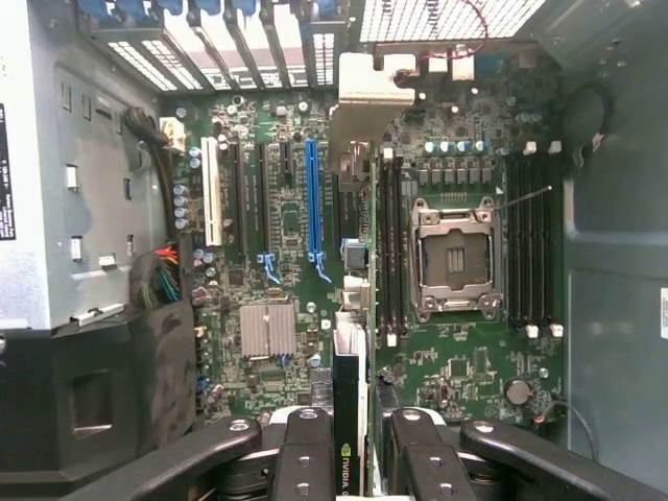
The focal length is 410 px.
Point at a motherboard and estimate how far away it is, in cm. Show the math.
Location: (464, 265)
Edges: (193, 245), (559, 238)
Span in pixels = sqrt((559 - 193)^2 + (245 - 238)^2) = 366 px
Real span ≈ 30.4 cm
Depth = focal length * real span / span in pixels = 410 * 30.4 / 366 = 34.1 cm
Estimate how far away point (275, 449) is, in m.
0.10
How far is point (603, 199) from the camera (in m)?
0.29
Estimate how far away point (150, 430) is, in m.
0.25
